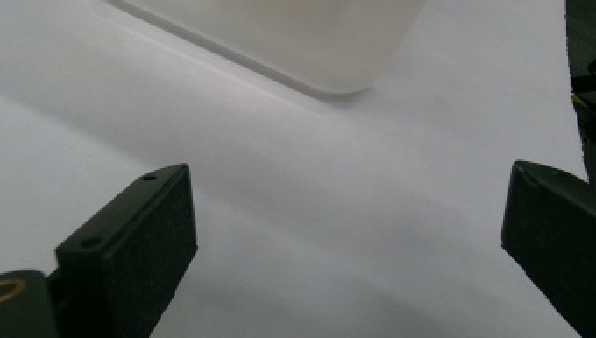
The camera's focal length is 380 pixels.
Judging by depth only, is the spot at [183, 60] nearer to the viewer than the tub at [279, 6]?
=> no
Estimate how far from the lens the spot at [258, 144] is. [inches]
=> approximately 5.6 inches
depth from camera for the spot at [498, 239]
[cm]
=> approximately 14.6 centimeters
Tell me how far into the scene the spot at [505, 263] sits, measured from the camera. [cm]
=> approximately 14.1 centimeters
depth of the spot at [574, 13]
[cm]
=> approximately 174.4 centimeters
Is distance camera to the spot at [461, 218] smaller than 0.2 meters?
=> yes
